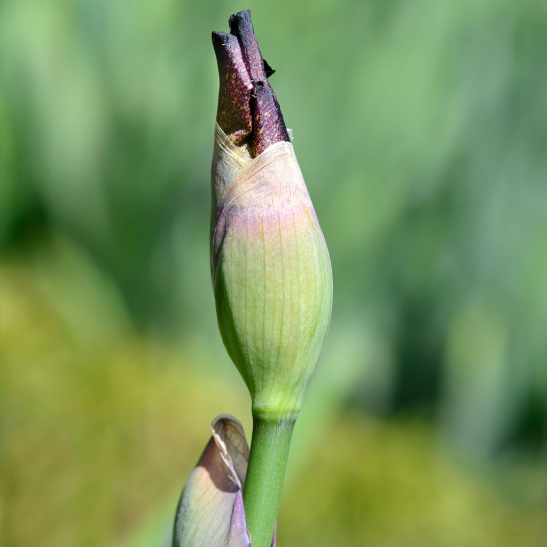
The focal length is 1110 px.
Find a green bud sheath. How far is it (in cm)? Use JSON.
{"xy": [268, 274], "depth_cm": 20.0}
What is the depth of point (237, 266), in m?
0.201
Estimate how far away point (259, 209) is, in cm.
20.0
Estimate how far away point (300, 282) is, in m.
0.201
